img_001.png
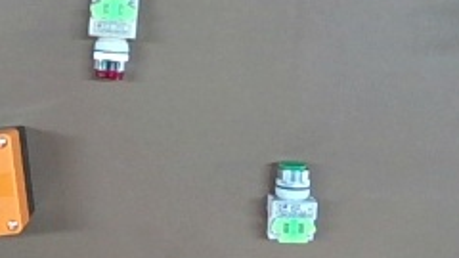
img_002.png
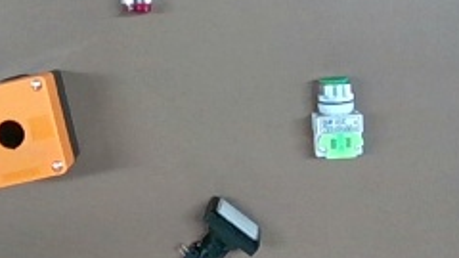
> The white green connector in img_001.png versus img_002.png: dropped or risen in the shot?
dropped
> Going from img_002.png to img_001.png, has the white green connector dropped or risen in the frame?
dropped
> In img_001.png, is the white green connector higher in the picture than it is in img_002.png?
no
